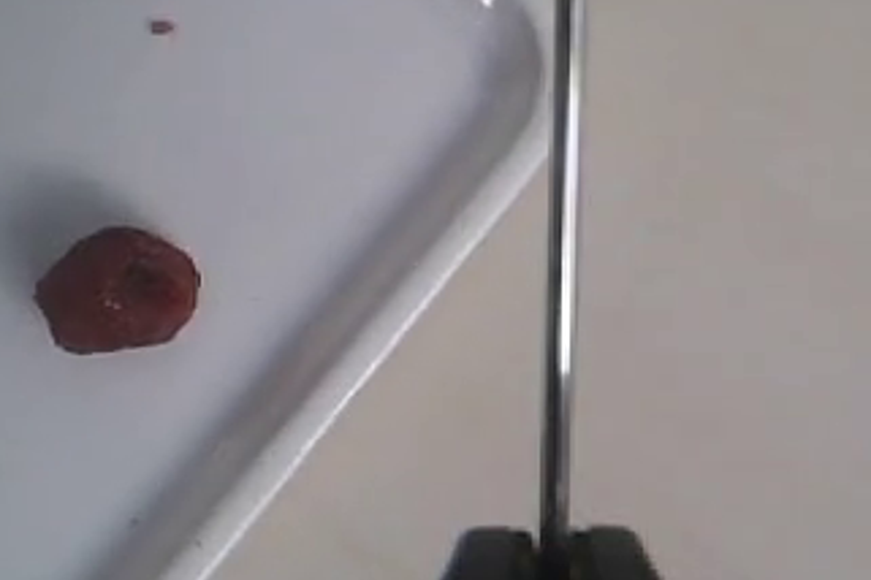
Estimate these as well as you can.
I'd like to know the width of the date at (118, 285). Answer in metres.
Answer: 0.028 metres
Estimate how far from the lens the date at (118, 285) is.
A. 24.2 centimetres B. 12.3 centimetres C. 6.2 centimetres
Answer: A
